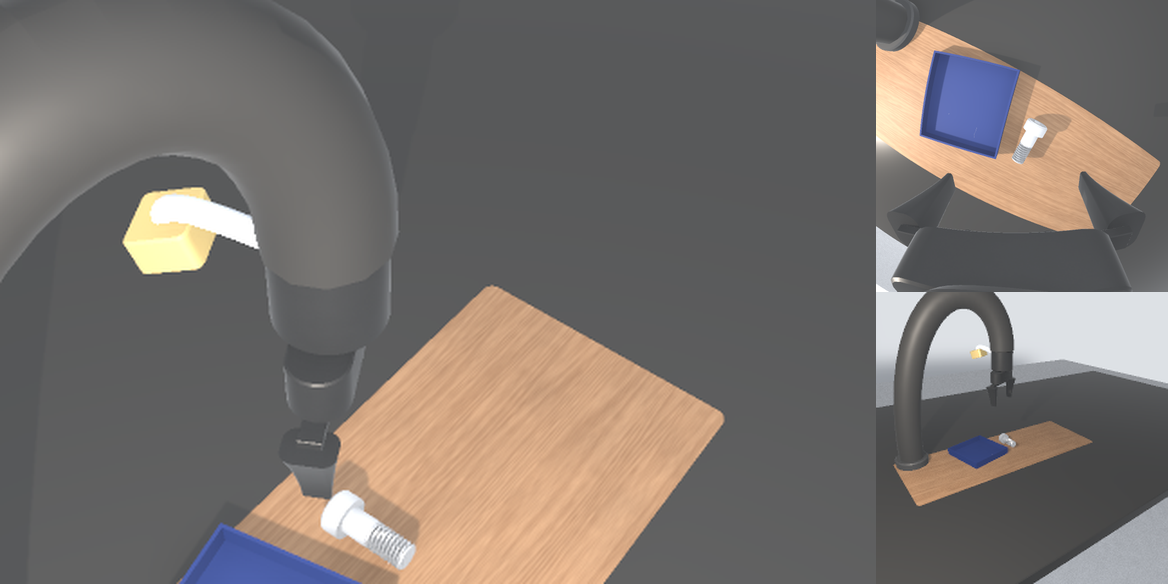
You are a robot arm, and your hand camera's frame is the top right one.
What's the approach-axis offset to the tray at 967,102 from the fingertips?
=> approx. 14.8 cm
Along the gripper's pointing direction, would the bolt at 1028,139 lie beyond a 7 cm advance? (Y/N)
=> Y
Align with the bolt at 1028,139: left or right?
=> right
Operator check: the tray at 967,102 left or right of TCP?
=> left
